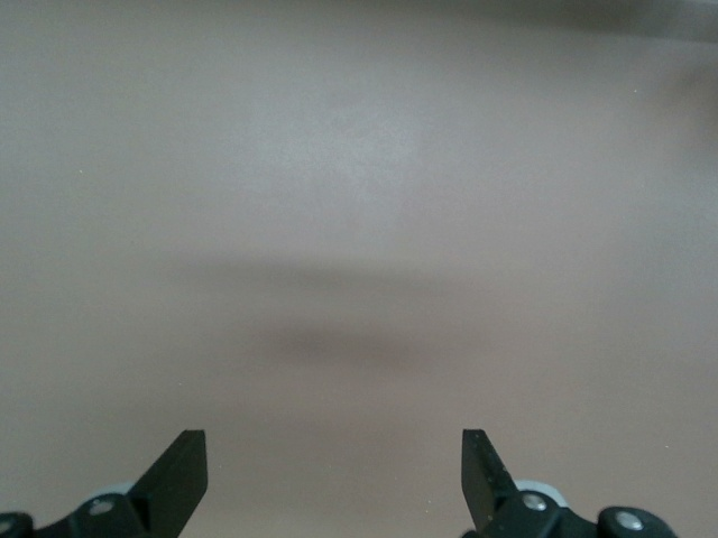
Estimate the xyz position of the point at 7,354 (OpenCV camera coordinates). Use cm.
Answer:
(-44.8, 10.2, 54.4)

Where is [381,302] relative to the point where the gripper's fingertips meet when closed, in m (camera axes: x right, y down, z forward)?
(0.035, -0.027, 0.384)

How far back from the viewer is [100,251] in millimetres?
524

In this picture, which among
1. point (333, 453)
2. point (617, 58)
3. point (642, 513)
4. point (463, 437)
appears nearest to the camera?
point (642, 513)

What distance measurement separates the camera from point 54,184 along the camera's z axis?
1.659 ft

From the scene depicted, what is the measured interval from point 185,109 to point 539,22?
1.357 ft

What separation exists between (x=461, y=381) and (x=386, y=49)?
0.417 metres

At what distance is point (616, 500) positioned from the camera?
2.022 ft

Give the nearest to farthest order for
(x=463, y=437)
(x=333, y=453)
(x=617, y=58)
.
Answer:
1. (x=463, y=437)
2. (x=617, y=58)
3. (x=333, y=453)

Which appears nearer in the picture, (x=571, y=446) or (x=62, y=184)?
(x=62, y=184)

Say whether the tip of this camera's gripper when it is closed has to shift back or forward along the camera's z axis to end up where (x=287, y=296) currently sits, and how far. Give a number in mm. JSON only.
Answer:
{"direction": "forward", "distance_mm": 379}

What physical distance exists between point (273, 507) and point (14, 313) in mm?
417

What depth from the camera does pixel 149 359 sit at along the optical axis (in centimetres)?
55.3

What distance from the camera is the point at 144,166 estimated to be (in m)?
0.505

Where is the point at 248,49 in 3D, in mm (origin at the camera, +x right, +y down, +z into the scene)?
(-128, -251, 484)

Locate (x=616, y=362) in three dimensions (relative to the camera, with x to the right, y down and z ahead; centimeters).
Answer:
(33.9, 11.9, 57.6)

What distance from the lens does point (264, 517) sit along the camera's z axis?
59.9 cm

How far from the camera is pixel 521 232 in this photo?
1.761ft

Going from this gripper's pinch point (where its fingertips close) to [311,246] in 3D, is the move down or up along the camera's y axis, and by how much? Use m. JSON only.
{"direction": "up", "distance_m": 0.096}

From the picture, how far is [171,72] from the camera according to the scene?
48.5 centimetres

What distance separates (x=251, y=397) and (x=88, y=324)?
0.224 m

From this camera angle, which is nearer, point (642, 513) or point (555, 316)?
point (642, 513)

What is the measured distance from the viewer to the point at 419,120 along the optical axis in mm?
506

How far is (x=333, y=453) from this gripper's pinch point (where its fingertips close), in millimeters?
458

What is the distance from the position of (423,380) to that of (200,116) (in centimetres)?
42.3

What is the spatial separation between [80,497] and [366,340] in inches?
17.56

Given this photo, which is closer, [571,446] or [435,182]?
[435,182]
